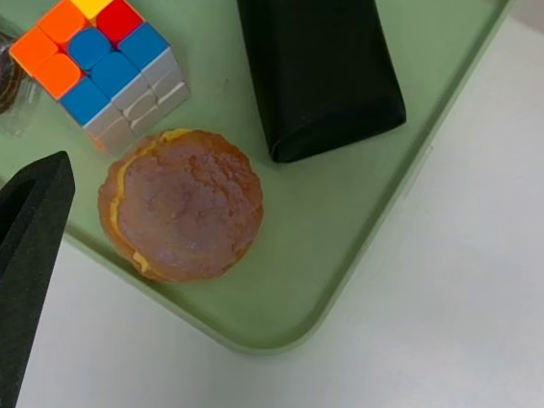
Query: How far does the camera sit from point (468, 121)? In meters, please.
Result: 0.330 m
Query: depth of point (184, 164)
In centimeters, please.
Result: 27.2 cm
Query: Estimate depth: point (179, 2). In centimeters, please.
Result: 34.7 cm
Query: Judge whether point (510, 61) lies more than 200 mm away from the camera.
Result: yes
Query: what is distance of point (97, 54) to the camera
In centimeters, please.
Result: 28.5 cm
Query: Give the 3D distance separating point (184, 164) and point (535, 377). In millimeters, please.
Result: 196 mm
